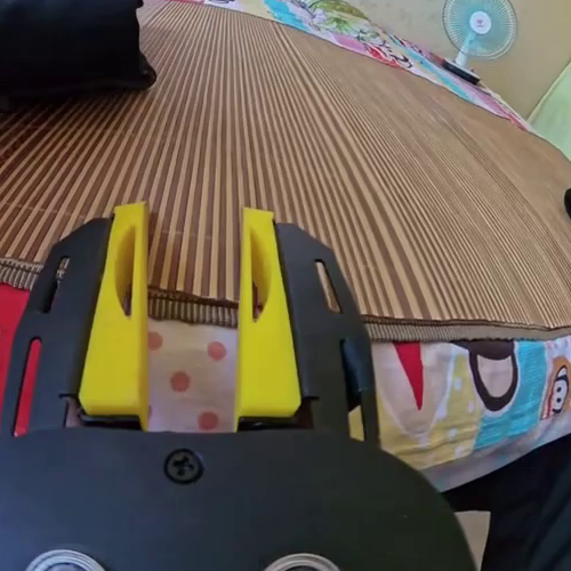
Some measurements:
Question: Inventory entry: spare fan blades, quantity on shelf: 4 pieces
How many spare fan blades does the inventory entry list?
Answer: The entry lists 4 pieces.

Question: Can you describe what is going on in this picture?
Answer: A gripper with two upright jaws is held over the edge of what looks like a bed, which has a striped mat laid over patterned fabric. A dark folded item lies on the mat at the upper left. A small fan stands near the wall at the far corner.

Question: Camera distance of the bed @ <284, 136>? I need it in cm.
Answer: 33.1

Question: Quick one: depth of the spot at <378, 241>? I need it in cm.
Answer: 28.2

Question: What's the z-distance of the spot at <220, 239> from the camera? I need it in cm.
Answer: 21.2

Question: Compute the depth of the black folded garment @ <40, 33> in camera coordinates. I need it in cm.
Answer: 15.3

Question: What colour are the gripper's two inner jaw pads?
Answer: The two inner jaw pads are yellow.

